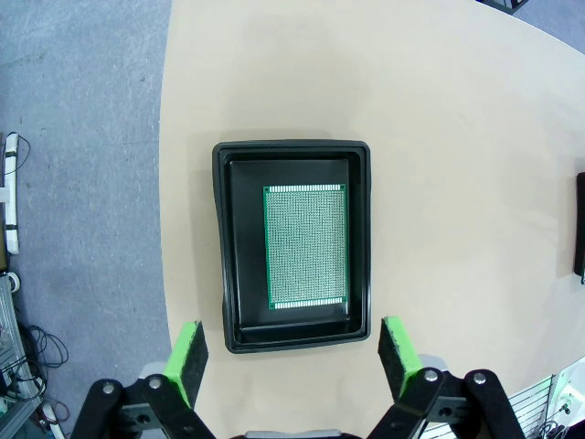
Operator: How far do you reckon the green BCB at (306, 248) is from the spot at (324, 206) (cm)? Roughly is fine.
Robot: 4 cm
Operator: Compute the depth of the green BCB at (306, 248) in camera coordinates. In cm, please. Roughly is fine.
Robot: 32 cm
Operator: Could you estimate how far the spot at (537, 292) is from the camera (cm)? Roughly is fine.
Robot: 39 cm
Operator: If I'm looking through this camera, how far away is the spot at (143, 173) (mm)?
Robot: 1113 mm
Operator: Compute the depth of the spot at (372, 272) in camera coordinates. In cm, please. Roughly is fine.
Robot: 33 cm
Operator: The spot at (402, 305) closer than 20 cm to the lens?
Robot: nope
